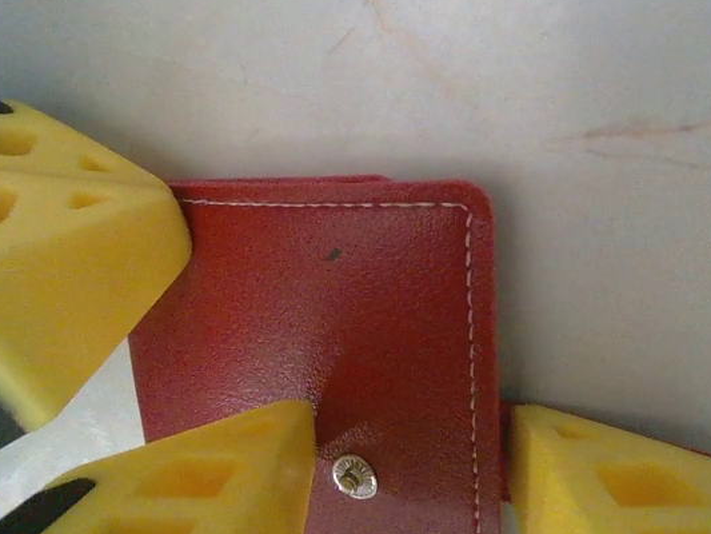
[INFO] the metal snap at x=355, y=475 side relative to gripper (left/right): left
